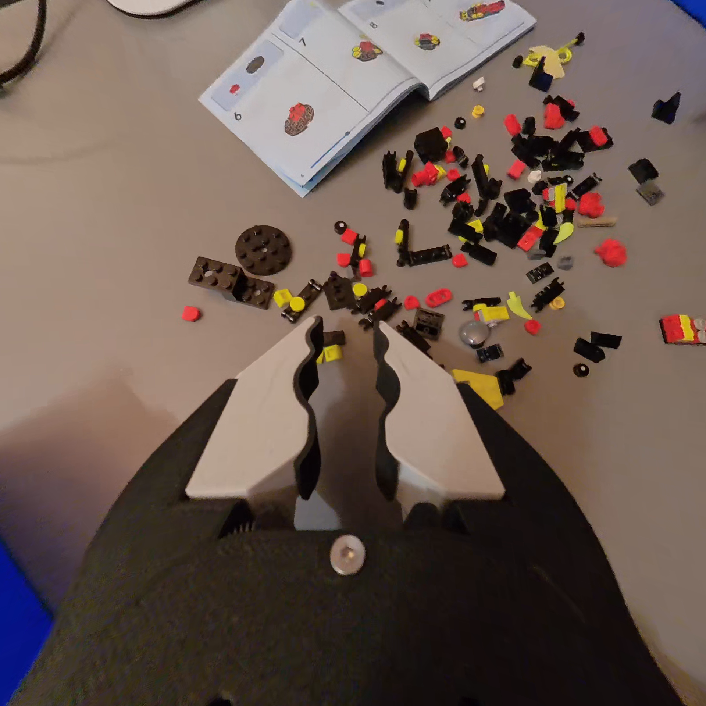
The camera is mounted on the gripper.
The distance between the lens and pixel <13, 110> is 18.5 cm.
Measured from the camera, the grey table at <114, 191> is 17.8 cm away.
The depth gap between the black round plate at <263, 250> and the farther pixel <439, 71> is 4.2 cm.
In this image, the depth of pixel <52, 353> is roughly 15.3 cm.
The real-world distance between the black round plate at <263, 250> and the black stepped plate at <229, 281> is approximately 3.3 cm.
